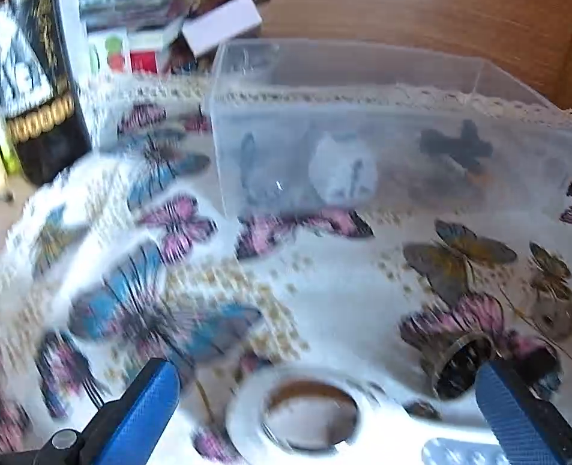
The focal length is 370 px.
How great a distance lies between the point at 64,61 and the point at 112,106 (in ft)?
0.247

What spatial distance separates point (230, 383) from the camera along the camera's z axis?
5.72 inches

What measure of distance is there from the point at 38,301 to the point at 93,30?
227mm

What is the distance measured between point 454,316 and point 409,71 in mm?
256

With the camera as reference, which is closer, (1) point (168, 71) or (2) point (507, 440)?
(2) point (507, 440)

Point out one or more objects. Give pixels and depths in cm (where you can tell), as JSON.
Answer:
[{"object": "white tape roll", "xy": [255, 410], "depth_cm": 10.7}, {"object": "short dark cylinder", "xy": [460, 361], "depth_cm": 12.9}, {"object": "dark wine bottle", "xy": [27, 50]}, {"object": "clear plastic storage box", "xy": [388, 110]}]

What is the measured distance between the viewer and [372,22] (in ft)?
1.229

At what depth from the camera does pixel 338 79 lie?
334 mm

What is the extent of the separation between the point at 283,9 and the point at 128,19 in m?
0.181

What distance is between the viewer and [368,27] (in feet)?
1.242

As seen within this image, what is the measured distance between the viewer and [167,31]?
0.937ft

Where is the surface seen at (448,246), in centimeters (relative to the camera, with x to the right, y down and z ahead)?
(9.7, 0.8, 20.7)

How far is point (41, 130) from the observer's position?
0.234 meters

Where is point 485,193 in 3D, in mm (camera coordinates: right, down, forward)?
(134, -29, 224)

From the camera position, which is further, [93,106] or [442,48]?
[442,48]

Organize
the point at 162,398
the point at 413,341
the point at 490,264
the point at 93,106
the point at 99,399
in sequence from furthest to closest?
the point at 93,106 → the point at 490,264 → the point at 413,341 → the point at 99,399 → the point at 162,398

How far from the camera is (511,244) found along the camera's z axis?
0.690 feet

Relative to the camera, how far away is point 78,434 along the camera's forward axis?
0.068m
